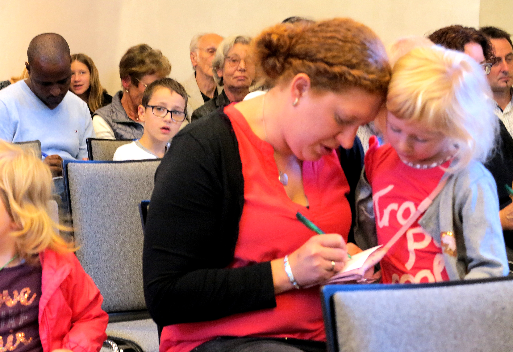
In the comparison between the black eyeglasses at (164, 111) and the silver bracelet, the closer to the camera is the silver bracelet.
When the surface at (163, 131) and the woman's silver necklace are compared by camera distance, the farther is the surface at (163, 131).
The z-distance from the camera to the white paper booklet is 1.28 metres.
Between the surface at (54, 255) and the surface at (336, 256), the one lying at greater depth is the surface at (54, 255).
